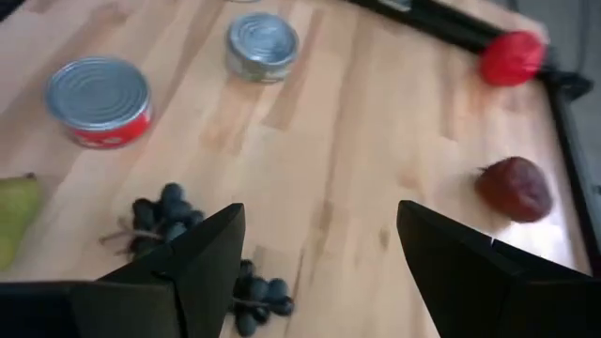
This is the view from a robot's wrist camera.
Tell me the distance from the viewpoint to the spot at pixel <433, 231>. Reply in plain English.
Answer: I'd say 8.4 centimeters.
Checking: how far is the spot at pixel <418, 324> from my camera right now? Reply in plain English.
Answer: It's roughly 29.1 centimeters from the lens.
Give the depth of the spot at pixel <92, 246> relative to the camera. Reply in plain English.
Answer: Roughly 24.8 centimeters from the viewpoint.
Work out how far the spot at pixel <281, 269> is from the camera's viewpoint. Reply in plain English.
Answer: Roughly 28.0 centimeters.
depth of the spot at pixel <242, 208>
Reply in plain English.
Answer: The camera is 10.3 centimeters from the spot at pixel <242, 208>.
